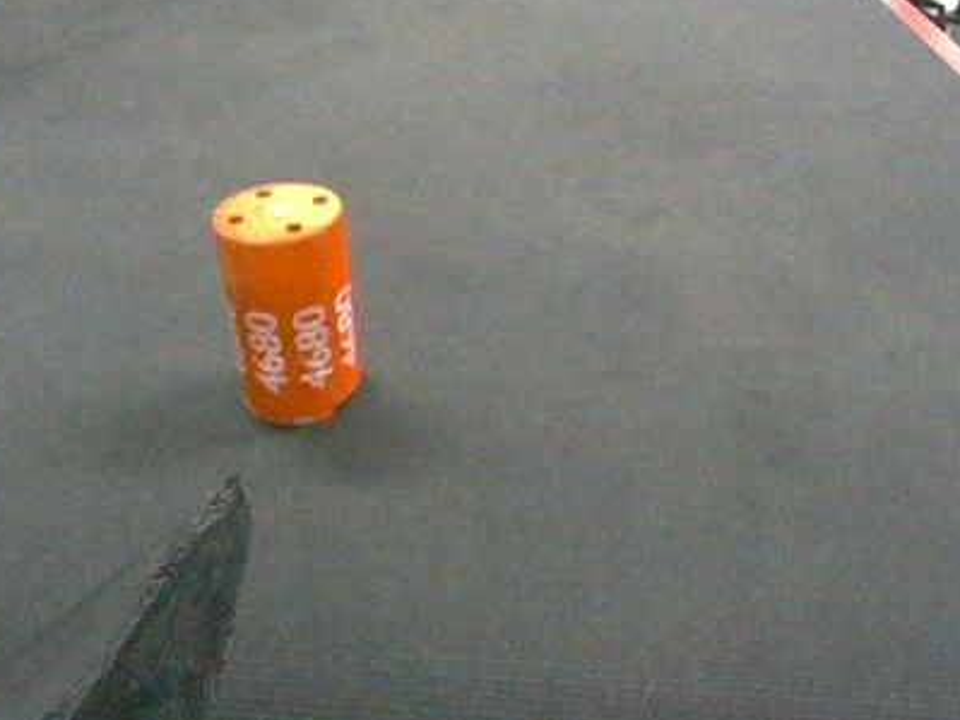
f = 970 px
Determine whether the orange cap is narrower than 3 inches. Yes
